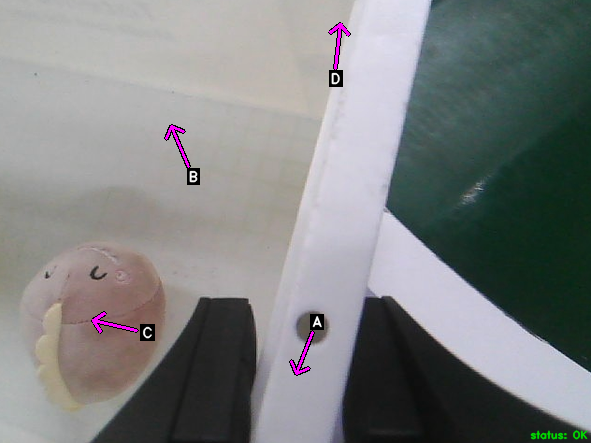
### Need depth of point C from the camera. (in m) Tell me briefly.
0.249 metres, roughly.

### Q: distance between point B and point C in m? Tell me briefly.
They're about 0.166 metres apart.

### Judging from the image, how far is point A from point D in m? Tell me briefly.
About 0.172 metres.

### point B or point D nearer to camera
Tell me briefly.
It's point D.

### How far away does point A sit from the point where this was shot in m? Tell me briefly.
The depth is 0.079 metres.

